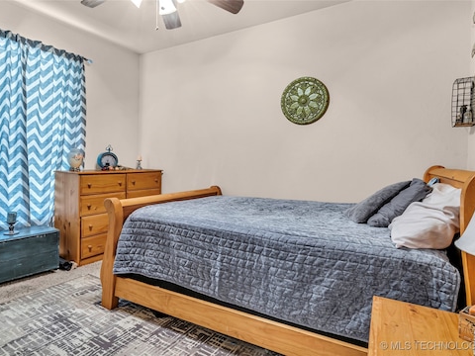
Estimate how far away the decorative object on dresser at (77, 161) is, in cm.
327.0
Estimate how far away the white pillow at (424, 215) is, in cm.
132.3
